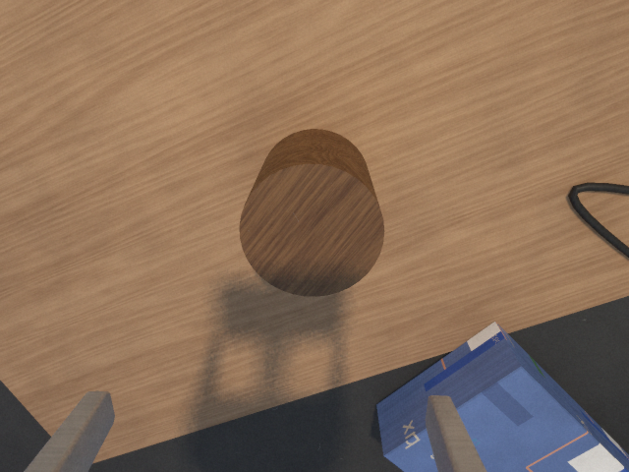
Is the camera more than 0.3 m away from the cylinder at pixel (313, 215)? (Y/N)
N
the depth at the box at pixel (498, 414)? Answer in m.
Roughly 0.266 m
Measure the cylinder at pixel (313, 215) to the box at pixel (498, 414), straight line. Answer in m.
Roughly 0.174 m
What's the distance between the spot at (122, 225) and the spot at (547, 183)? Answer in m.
Roughly 0.246 m
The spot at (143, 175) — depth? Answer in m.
Roughly 0.257 m
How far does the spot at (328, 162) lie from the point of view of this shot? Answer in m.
Roughly 0.185 m
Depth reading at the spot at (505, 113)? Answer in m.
Roughly 0.239 m
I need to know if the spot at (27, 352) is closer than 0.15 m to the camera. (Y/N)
N
